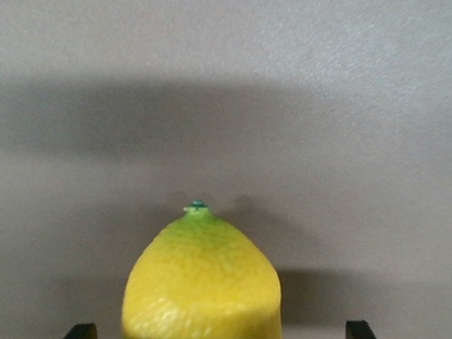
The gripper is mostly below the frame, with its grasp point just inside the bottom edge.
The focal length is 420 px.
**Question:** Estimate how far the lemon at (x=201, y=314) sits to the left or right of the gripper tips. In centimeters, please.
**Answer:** 0.4 centimetres to the left

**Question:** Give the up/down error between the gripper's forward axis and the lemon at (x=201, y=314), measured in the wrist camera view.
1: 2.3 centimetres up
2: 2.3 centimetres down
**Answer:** 1

